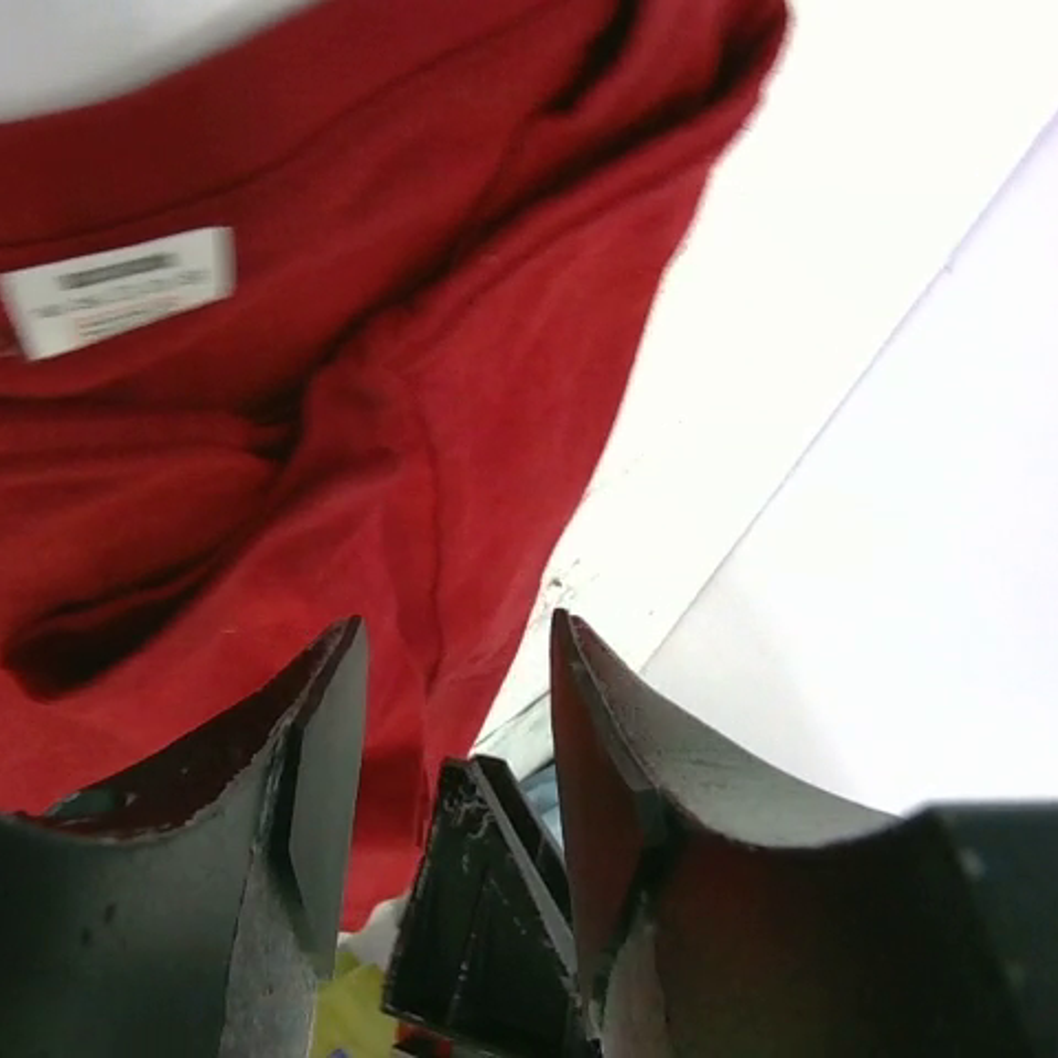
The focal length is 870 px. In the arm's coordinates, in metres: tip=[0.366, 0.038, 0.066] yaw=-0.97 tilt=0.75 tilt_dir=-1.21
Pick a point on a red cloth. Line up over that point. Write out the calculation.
Red cloth: pixel (20, 571)
Where the gripper would land: (326, 512)
Gap right in the image ≈ -0.047 m
Gap up in the image ≈ 0.018 m (as if seen from straight overhead; perspective puts the point's pixel below the landing spot)
Image right, in the arm's axes = (cos(yaw), sin(yaw)) = (cos(-0.97), sin(-0.97)) = (0.565, -0.825)
Image up, in the arm's axes = (-sin(yaw), cos(yaw)) = (0.825, 0.565)
Move = gap right × image right + gap up × image up = -0.047 × (0.565, -0.825) + 0.018 × (0.825, 0.565) = (-0.012, 0.049) m
Goal = tip + move = (0.366, 0.038) + (-0.012, 0.049) = (0.354, 0.087) m
Length of the move = √((-0.012)² + 0.049²) = 0.050 m
Lined up already (within 0.02 m)? 0.050 ≥ 0.02, so no
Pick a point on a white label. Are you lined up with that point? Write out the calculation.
White label: pixel (76, 303)
Where the gripper would land: (326, 512)
Gap right in the image ≈ -0.021 m
Gap up in the image ≈ 0.059 m
Image right, in the arm's axes = (cos(yaw), sin(yaw)) = (cos(-0.97), sin(-0.97)) = (0.565, -0.825)
Image up, in the arm's axes = (-sin(yaw), cos(yaw)) = (0.825, 0.565)
Move = gap right × image right + gap up × image up = -0.021 × (0.565, -0.825) + 0.059 × (0.825, 0.565) = (0.037, 0.051) m
Goal = tip + move = (0.366, 0.038) + (0.037, 0.051) = (0.403, 0.089) m
Length of the move = √(0.037² + 0.051²) = 0.063 m
Lined up (within 0.02 m)? 0.063 ≥ 0.02, so no
